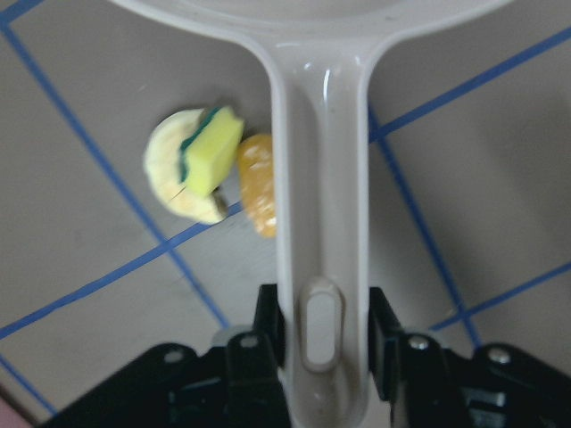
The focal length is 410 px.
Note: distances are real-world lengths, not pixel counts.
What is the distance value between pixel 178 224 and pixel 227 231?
0.154 ft

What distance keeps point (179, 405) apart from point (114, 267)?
34.4cm

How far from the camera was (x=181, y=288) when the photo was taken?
1.380ft

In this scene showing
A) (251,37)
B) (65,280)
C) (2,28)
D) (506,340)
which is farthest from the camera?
(506,340)

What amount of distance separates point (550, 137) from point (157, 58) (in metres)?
0.38

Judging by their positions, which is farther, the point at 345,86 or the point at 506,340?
the point at 506,340

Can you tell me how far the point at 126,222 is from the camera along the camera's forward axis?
399mm

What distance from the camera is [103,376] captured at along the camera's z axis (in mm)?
441

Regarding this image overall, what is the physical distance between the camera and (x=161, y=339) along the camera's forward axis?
17.09 inches

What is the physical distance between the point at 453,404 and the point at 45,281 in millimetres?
427

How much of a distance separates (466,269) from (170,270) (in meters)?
0.31

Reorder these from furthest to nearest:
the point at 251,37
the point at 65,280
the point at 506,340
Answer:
the point at 506,340 > the point at 65,280 > the point at 251,37

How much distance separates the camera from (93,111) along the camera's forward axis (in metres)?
0.37

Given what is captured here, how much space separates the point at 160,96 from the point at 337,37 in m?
0.26

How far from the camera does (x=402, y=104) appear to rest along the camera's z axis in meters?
0.39

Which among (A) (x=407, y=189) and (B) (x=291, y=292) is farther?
(A) (x=407, y=189)

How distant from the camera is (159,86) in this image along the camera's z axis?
1.205 feet

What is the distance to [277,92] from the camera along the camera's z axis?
0.456ft

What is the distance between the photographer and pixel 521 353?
0.10m

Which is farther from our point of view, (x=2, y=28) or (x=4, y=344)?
(x=4, y=344)

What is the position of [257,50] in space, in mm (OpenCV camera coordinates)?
(-11, -55, 140)

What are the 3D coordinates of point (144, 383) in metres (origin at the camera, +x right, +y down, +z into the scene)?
(-0.033, 0.039, 0.093)

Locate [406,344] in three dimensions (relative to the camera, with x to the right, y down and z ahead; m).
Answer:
(0.030, 0.034, 0.107)
